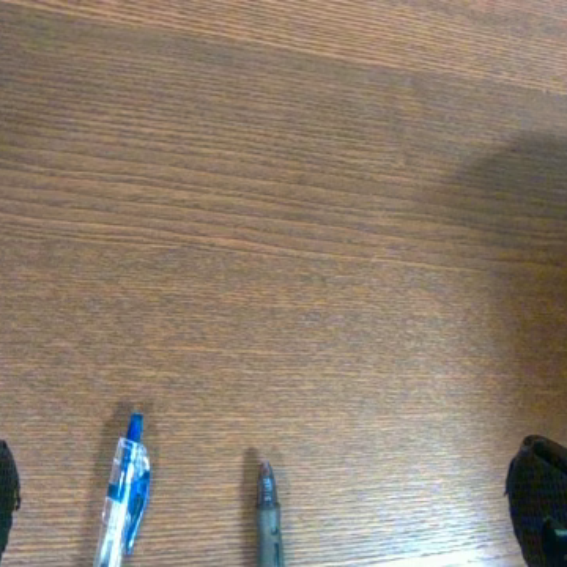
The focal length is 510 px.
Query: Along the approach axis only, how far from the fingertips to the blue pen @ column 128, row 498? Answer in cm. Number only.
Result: 7.4
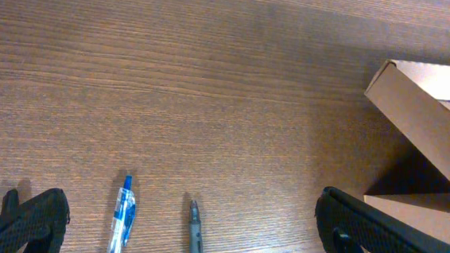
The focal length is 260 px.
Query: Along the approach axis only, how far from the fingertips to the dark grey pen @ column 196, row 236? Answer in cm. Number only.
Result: 7.6
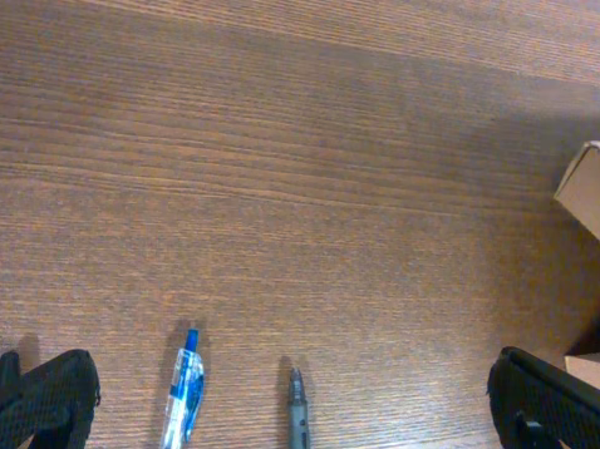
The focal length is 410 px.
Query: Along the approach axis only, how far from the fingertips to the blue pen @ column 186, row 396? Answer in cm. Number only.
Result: 7.4
